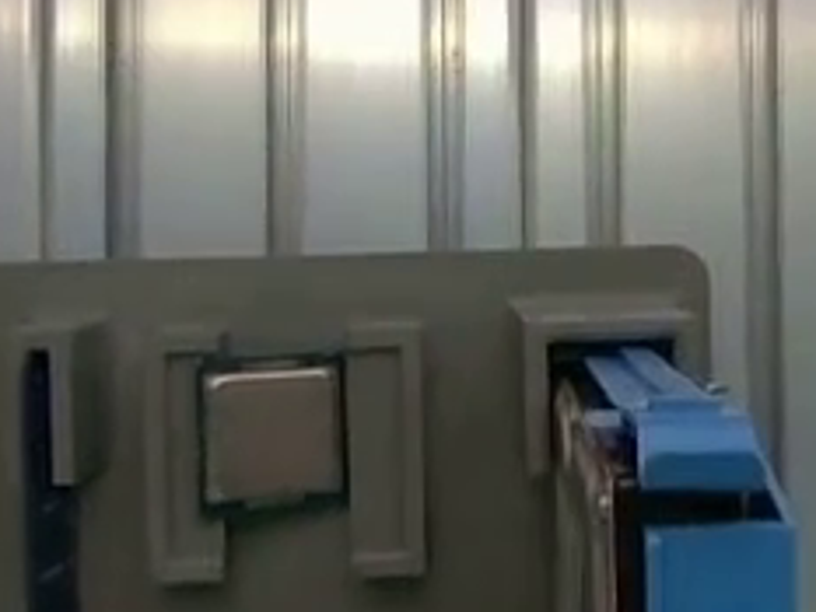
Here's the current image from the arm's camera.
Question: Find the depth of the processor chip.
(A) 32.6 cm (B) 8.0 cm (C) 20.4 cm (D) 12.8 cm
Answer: A

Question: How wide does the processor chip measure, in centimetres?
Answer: 3.2 cm

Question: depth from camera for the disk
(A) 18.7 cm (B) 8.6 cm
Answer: A

